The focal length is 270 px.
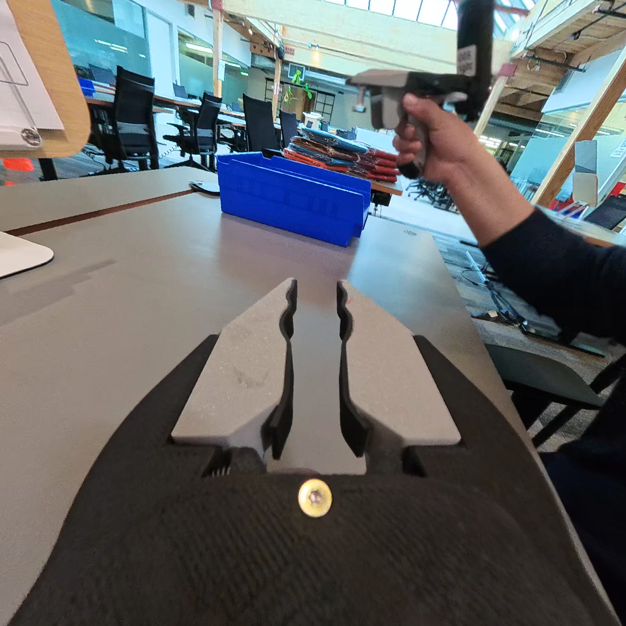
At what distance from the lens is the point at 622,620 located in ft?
0.621

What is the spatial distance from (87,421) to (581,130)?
4.863 metres

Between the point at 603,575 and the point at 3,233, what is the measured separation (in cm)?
65.7

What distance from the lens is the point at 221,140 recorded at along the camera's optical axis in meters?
4.550

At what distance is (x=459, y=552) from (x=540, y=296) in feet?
1.538

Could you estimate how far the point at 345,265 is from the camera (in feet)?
1.503

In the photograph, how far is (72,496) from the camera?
14.6 cm

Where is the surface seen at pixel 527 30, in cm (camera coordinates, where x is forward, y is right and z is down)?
(472.1, 385.5, -507.5)

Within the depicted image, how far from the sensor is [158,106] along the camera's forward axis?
3.047 metres

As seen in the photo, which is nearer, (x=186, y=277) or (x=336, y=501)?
(x=336, y=501)

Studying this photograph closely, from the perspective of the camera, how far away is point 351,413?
7.1 centimetres

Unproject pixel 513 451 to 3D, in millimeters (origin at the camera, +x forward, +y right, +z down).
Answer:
(61, 45, 31)

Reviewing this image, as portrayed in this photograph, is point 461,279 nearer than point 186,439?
No

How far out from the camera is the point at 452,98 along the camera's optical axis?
1.125 feet

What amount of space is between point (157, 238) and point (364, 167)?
1.703 m

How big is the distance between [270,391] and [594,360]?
9.126ft

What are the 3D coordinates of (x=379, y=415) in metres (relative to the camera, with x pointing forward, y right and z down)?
(0.069, 0.017, 0.025)

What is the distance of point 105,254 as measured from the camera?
0.340 meters

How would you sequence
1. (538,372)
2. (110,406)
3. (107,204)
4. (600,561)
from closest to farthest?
(110,406)
(600,561)
(538,372)
(107,204)

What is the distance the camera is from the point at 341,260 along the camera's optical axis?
1.548ft

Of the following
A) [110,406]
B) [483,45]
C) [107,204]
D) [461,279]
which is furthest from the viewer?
[461,279]

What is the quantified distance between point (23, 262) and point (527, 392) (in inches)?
25.71
